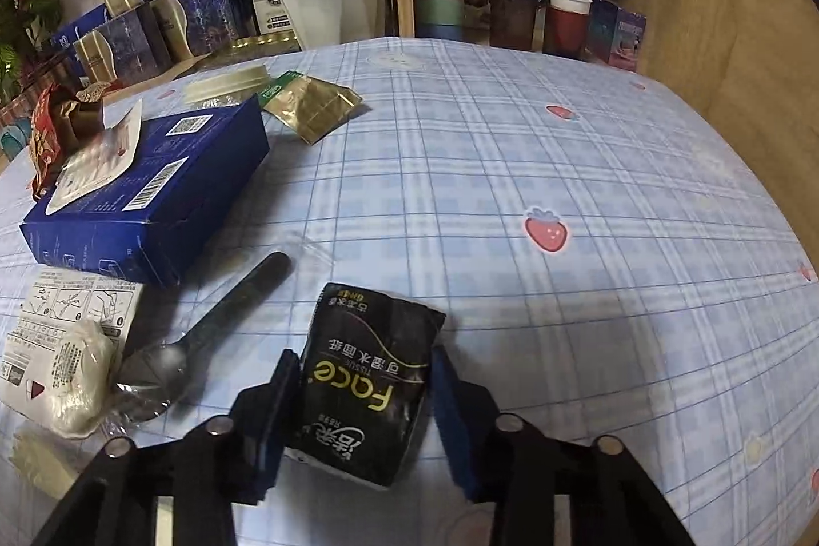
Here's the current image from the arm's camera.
Prompt: Toward the gold foil sachet at (315, 103), does the black tissue pack at (369, 381) need to move up or down in the image?
Response: up

Prompt: Toward which side of the frame must the black tissue pack at (369, 381) be moved to get to the cream round lid at (229, 83)? Say left or right.
Response: left

Prompt: What displacement of the cream round lid at (229, 83), in camera-frame left/right, up/down and forward/back, would make it coincide with the gold foil sachet at (315, 103)? In centimeters, please.
Response: right by 8.2; down by 4.4; back by 3.1

